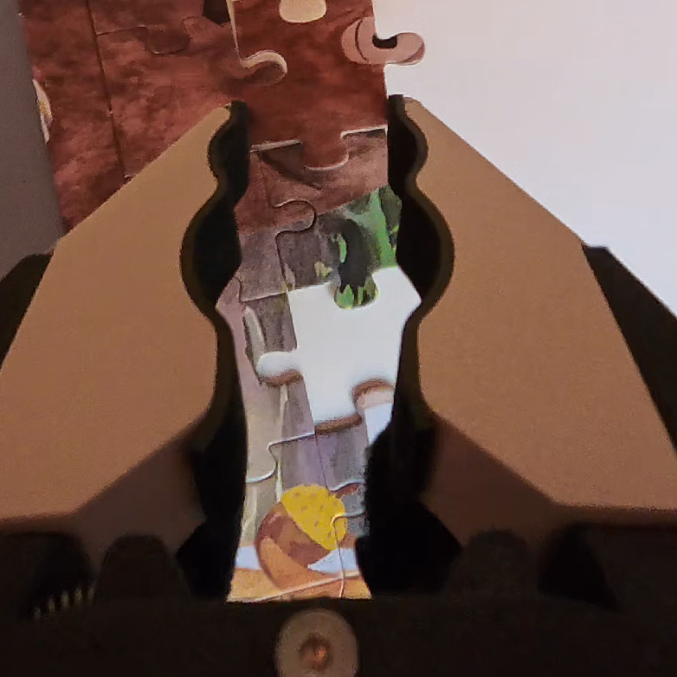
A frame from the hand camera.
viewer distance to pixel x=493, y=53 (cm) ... 16.5
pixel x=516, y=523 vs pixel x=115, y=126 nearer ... pixel x=516, y=523
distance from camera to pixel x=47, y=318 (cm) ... 8.5
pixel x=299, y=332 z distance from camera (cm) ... 17.5
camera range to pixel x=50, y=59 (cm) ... 15.3
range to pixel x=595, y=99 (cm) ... 17.1
